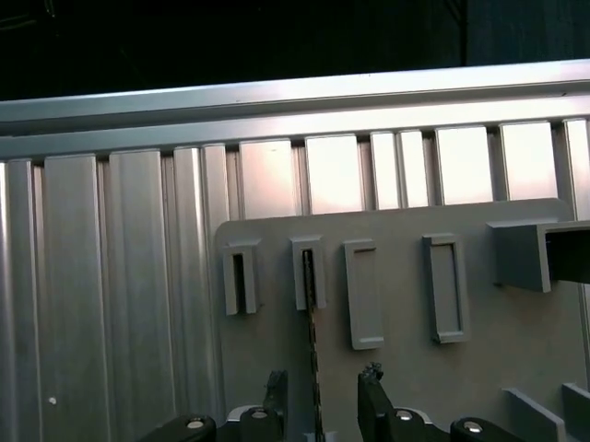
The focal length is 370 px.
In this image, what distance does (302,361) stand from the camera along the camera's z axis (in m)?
0.208

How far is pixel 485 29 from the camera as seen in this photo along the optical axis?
1064mm

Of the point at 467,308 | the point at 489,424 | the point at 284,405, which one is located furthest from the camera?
the point at 467,308

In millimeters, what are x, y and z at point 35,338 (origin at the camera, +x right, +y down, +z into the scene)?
(-152, 66, 212)

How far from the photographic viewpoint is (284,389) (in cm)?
14.3

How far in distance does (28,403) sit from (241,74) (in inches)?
39.68

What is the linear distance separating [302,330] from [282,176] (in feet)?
0.295

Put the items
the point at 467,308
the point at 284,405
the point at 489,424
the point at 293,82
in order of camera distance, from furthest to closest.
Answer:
the point at 293,82 → the point at 467,308 → the point at 284,405 → the point at 489,424

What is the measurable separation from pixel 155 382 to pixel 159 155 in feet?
0.440

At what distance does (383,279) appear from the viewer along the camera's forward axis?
0.209 meters

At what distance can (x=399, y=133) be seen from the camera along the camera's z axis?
21.9cm

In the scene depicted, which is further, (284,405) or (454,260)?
(454,260)

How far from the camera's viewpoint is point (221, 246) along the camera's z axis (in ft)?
0.693

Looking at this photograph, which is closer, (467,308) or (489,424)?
(489,424)

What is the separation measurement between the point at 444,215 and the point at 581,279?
7.6cm

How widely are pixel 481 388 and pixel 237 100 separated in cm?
21.9

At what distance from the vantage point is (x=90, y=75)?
1.058 m

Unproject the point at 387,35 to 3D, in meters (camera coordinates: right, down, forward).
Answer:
(0.275, -0.559, 1.064)

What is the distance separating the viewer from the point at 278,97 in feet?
0.711

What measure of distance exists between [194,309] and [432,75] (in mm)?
199

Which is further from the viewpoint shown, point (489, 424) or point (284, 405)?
point (284, 405)

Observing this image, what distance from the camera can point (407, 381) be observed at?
20.7 centimetres

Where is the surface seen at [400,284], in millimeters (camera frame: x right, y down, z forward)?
(61, 34, 209)
